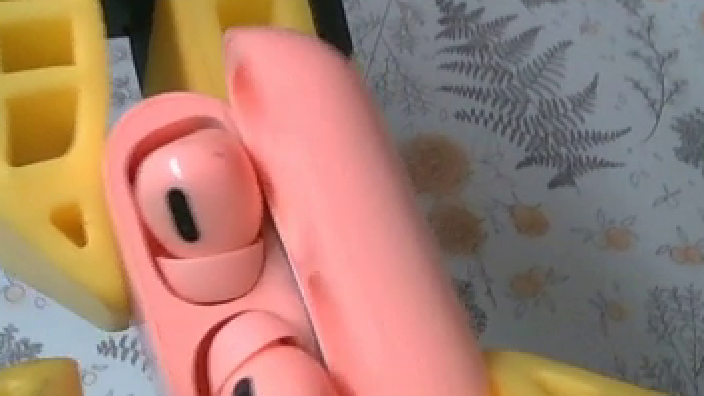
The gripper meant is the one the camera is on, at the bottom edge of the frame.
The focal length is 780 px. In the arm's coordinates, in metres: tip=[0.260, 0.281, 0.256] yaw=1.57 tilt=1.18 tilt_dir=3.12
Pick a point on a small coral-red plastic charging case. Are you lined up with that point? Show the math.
Small coral-red plastic charging case: at (368, 277)
Going straight down, the gripper lands at: (272, 393)
Offset right in the image ≈ 0.010 m
Offset up in the image ≈ 0.005 m
Image right, in the arm's axes = (cos(yaw), sin(yaw)) = (cos(1.57), sin(1.57)) = (0.001, 1.000)
Image up, in the arm's axes = (-sin(yaw), cos(yaw)) = (-1.000, 0.001)
Move = offset right · image right + offset up · image up = 0.010 · (0.001, 1.000) + 0.005 · (-1.000, 0.001) = (-0.005, 0.010) m
New position = tip + move = (0.260, 0.281) + (-0.005, 0.010) = (0.255, 0.291) m
Distance to move = √((-0.005)² + 0.010²) = 0.011 m
Lined up (within 0.02 m)? 0.011 < 0.02, so yes
